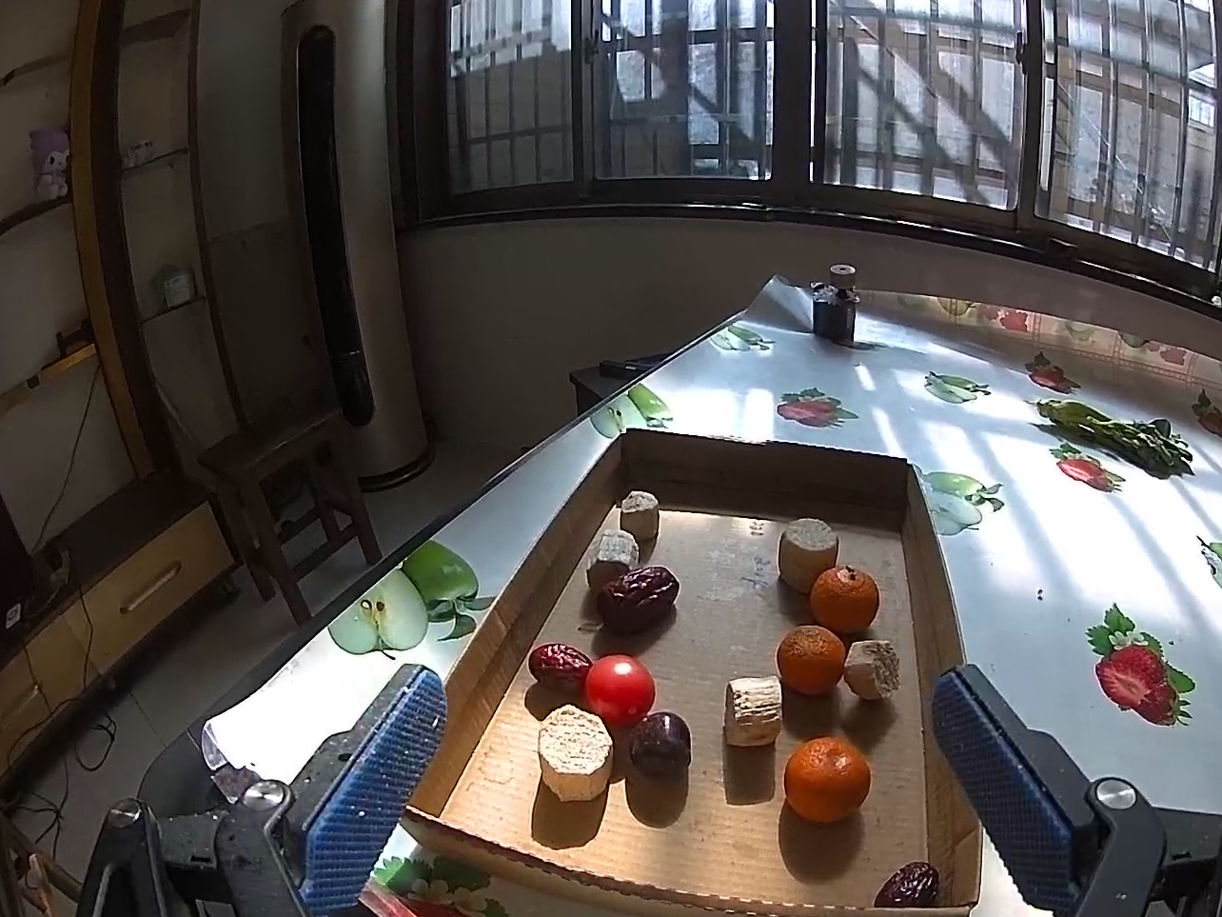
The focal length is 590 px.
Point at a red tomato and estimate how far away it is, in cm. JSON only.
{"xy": [620, 687], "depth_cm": 22.7}
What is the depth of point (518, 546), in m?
0.339
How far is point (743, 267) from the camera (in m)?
1.381
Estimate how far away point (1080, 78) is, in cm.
89.9
